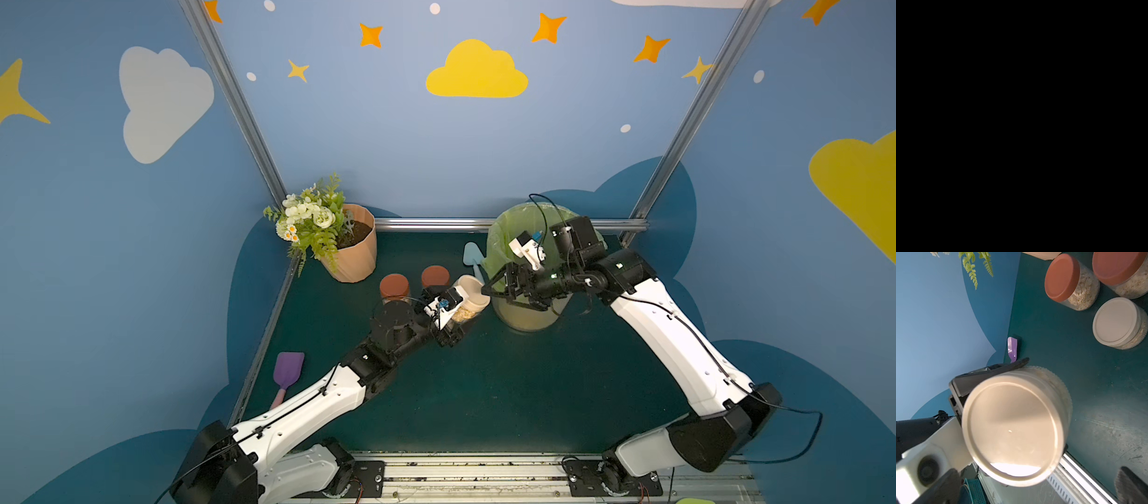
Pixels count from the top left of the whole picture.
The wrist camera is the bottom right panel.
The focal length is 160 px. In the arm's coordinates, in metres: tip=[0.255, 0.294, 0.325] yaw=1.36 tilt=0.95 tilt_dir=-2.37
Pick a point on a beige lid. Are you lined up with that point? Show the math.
Beige lid: pixel (1011, 431)
Where the gripper would land if lowered vertically: (1054, 468)
Gap right in the picture ≈ -0.029 m
Gap up in the picture ≈ 0.020 m
Picture right, in the arm's axes = (cos(yaw), sin(yaw)) = (cos(1.36), sin(1.36)) = (0.209, 0.978)
Picture up, in the arm's axes = (-sin(yaw), cos(yaw)) = (-0.978, 0.209)
Move = gap right * picture right + gap up * picture up = -0.029 * (0.209, 0.978) + 0.020 * (-0.978, 0.209) = (-0.026, -0.024) m
Goal = tip + move = (0.255, 0.294) + (-0.026, -0.024) = (0.229, 0.270) m
Length of the move = sqrt((-0.026)^2 + (-0.024)^2) = 0.035 m
Lined up (within 0.02 m)? 0.035 >= 0.02, so no
